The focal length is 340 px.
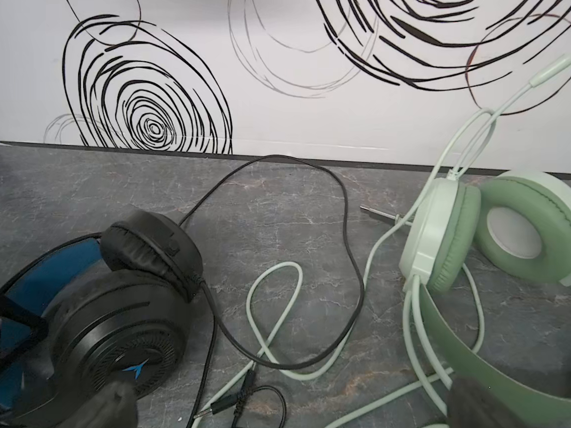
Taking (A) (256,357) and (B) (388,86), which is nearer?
(A) (256,357)

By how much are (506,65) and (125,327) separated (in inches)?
19.17

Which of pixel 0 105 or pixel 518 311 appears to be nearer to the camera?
pixel 518 311

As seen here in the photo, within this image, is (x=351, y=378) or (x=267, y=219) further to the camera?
(x=267, y=219)

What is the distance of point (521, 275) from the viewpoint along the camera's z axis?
32.1 cm

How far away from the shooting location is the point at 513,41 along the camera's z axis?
387 mm

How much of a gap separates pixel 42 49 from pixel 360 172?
1.836 feet

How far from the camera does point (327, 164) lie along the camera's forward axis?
515mm

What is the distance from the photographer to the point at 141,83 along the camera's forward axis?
0.553 m

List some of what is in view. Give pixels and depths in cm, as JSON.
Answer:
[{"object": "black headset", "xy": [122, 323], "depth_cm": 24.2}, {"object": "mint-green headset", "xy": [521, 228], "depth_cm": 30.4}]

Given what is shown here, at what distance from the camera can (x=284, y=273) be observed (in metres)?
0.370

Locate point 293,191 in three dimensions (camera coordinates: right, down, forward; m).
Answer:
(0.012, -0.031, 0.469)

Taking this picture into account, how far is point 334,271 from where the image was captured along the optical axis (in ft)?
1.201

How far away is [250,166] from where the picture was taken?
52.1 centimetres

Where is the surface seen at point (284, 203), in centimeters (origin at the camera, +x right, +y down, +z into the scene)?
(-0.1, -1.4, 45.1)

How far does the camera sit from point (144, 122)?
59.7cm

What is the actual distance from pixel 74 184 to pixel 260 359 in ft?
1.369

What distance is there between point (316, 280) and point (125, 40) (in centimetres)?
45.1
